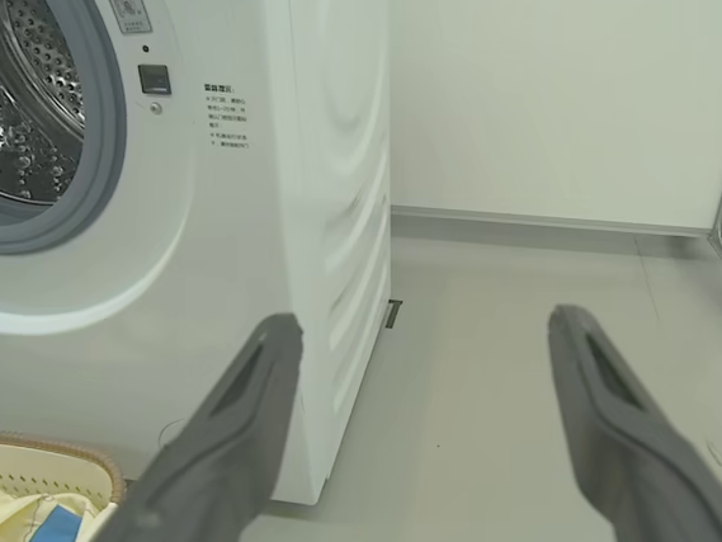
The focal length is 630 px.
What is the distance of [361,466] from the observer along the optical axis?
766 mm

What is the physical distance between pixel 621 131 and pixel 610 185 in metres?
0.103

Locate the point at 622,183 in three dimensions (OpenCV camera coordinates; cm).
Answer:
(47.0, -15.6, 109.6)

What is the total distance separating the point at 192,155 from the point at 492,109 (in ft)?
2.321

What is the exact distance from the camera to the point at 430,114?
110.2cm

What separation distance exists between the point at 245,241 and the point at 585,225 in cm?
82.3

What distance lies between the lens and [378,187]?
0.851 metres

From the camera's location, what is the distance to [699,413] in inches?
31.95

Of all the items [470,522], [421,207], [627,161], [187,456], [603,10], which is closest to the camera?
[187,456]

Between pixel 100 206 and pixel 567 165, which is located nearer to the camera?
pixel 100 206

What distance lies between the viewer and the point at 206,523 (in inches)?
3.18

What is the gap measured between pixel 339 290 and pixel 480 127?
0.545 m

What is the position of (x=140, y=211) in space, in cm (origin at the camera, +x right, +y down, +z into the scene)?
(-18.3, -5.0, 55.1)

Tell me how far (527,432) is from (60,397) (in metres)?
0.534

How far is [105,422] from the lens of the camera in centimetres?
68.2

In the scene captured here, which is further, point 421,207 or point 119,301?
point 421,207

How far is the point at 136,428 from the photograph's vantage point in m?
0.677

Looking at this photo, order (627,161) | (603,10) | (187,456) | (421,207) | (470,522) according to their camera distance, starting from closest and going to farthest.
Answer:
(187,456), (470,522), (603,10), (627,161), (421,207)

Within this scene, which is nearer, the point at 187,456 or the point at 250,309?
the point at 187,456

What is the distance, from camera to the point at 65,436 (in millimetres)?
708

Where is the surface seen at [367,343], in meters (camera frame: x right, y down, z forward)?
(0.010, 0.100, 0.877)

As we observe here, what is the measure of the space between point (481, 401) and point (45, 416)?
0.513 metres

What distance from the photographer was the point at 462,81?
3.477ft
